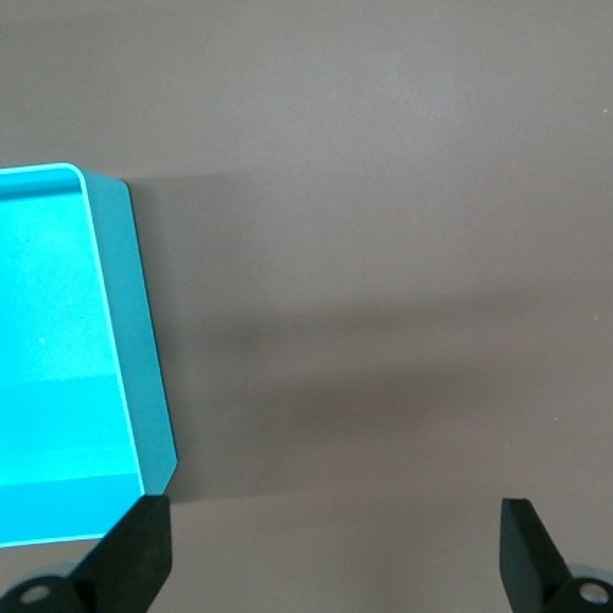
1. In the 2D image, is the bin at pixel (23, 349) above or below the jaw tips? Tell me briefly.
In the 2D image, the bin at pixel (23, 349) is above the jaw tips.
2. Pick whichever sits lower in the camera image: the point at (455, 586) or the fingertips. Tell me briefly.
The point at (455, 586) is lower in the camera image.
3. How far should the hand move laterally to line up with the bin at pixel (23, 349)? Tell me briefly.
30.2 cm left or so.
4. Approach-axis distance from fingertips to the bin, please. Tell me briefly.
32.8 cm more.
